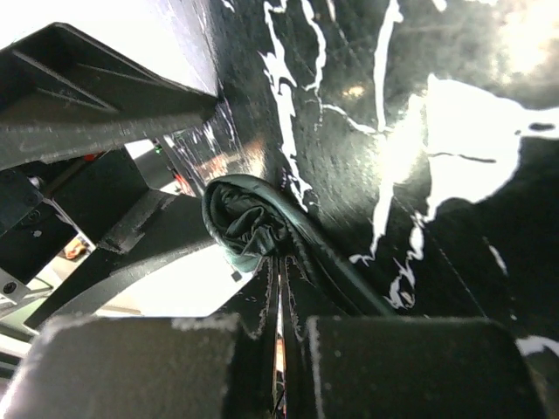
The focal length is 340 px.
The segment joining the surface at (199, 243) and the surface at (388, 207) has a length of 5.2 inches.
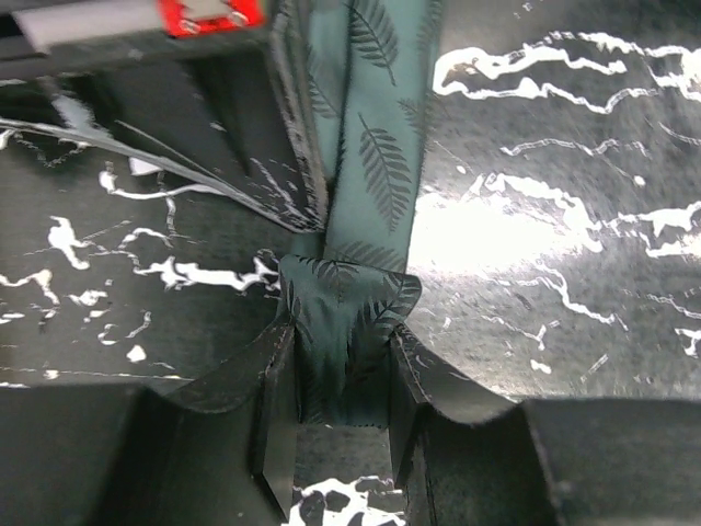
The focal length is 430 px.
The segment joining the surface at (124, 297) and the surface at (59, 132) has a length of 3.0 inches.
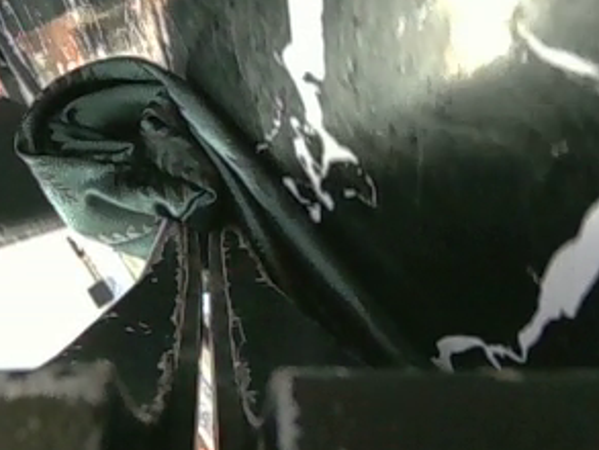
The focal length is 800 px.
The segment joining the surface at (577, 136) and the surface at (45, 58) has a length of 10.1 inches.
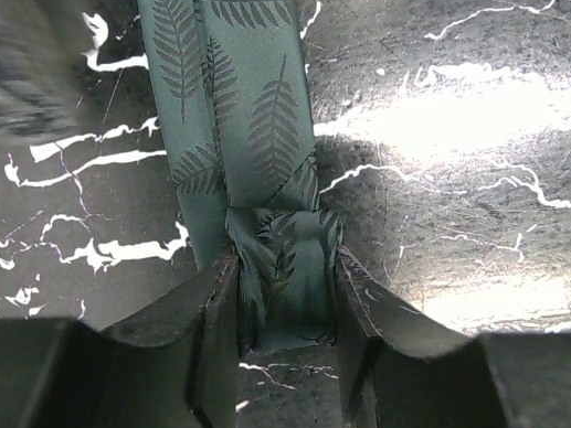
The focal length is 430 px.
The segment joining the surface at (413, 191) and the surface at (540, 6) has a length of 2.9 inches.
